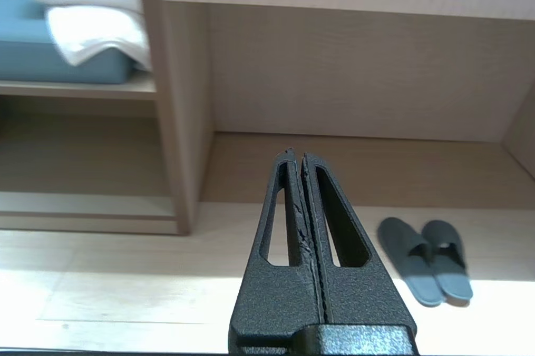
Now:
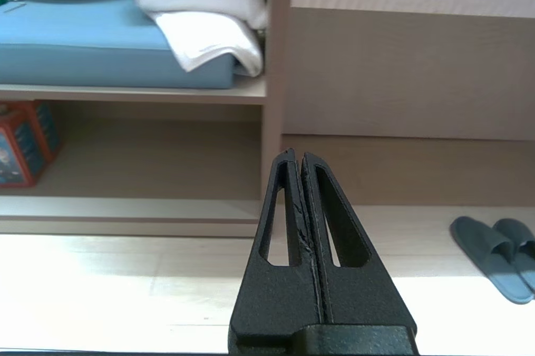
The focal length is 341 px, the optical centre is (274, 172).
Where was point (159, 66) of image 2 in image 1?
[46, 60]
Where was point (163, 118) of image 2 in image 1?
[104, 115]
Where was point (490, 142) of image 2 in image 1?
[439, 143]
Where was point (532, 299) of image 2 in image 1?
[442, 302]
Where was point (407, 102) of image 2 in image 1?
[350, 102]
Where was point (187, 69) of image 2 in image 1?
[72, 63]
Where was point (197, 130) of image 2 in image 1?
[135, 126]
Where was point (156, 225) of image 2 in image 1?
[72, 220]
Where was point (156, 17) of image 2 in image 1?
[49, 10]
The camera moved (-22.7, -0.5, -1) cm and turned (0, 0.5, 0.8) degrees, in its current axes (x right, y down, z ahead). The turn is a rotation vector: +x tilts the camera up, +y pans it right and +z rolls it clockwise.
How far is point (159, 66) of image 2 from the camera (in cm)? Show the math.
Same point in image 1: (46, 60)
Lens distortion: small
Without the rotation = (46, 60) rotated by (0, -0.5, -0.8) degrees = (40, 63)
Shift in x = 40 - 159 = -119 px
Pixels from centre = 40 - 274 = -234 px
Depth = (focal length · move right - pixels from centre · move ahead) / shift = (341 · (-22.7) - (-234) · (-1)) / (-119) = (-7740.7 - 234) / (-119) = -7974.7 / (-119) = 67.0 cm
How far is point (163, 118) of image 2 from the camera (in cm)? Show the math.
Same point in image 1: (104, 115)
Lens distortion: small
Without the rotation = (104, 115) rotated by (0, -0.5, -0.8) degrees = (99, 117)
Shift in x = 99 - 163 = -64 px
Pixels from centre = 99 - 274 = -175 px
Depth = (focal length · move right - pixels from centre · move ahead) / shift = (341 · (-22.7) - (-175) · (-1)) / (-64) = (-7740.7 - 175) / (-64) = -7915.7 / (-64) = 123.7 cm
